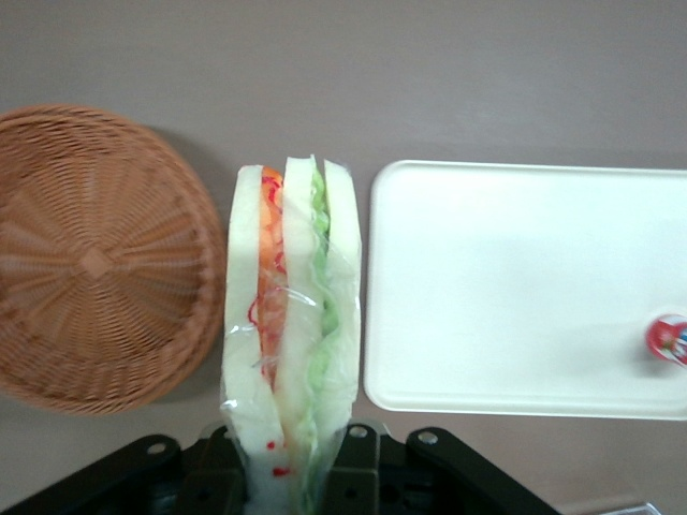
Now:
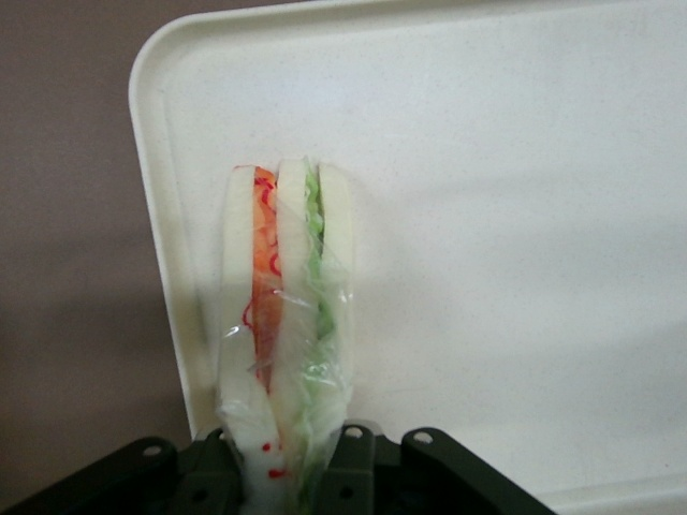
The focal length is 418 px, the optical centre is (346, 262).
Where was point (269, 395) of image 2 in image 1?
moved
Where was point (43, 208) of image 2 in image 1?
hidden
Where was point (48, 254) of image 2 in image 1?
hidden
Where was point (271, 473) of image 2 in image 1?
moved
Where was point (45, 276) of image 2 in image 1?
hidden
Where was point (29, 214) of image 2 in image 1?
hidden
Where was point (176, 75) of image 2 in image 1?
[389, 178]
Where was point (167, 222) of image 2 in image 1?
[372, 240]
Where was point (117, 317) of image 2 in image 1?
hidden
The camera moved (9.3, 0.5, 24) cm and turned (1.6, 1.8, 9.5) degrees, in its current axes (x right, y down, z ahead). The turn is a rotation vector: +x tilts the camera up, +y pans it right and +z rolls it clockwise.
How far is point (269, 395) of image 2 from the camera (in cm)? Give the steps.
In image 1: it moved, so can't triangulate
Depth by eye ≈ 10.6 cm
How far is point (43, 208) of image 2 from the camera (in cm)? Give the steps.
In image 1: hidden, so can't triangulate
Depth by eye ≈ 19.2 cm
